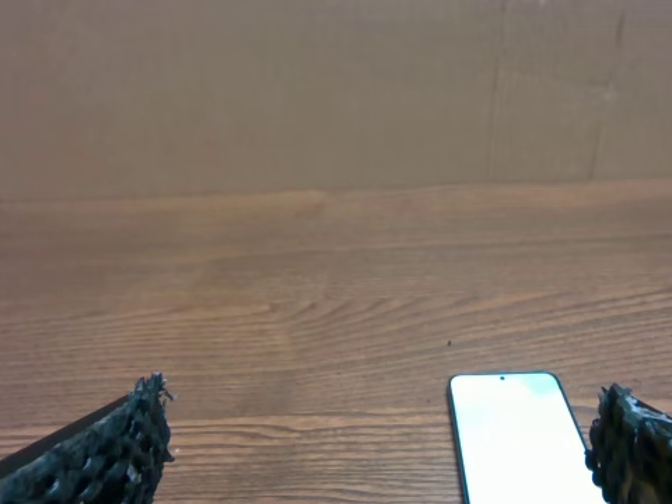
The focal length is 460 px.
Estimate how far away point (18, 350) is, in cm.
36.3
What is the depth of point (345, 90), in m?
0.559
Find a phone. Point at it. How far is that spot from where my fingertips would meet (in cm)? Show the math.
Where the fingertips would meet: pixel (381, 413), depth: about 9.5 cm
Phone: pixel (520, 443), depth: about 26.8 cm
Ahead = object depth - fingertip depth = 26.8 - 9.5 = 17.3 cm
Right of the fingertips: about 8.0 cm
Down from the fingertips: about 7.9 cm
Total distance = sqrt(ahead^2 + right^2 + down^2) = sqrt(17.3^2 + 8.0^2 + 7.9^2) = 20.6 cm
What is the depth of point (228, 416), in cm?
30.1
